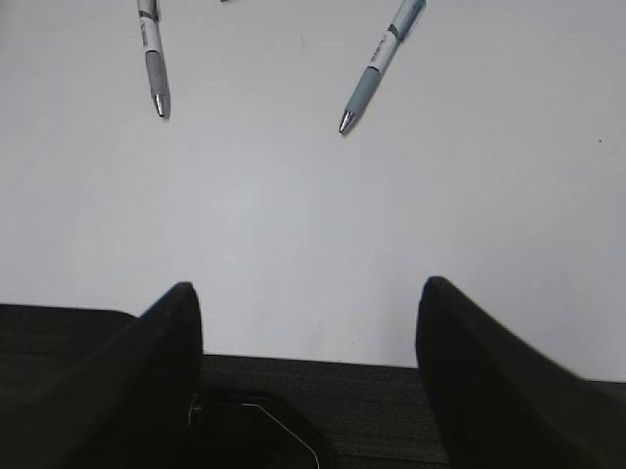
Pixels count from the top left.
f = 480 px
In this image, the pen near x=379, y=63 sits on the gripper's right.
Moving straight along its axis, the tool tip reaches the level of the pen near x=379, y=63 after 0.265 m.
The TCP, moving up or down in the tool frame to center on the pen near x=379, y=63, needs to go 0.030 m up.
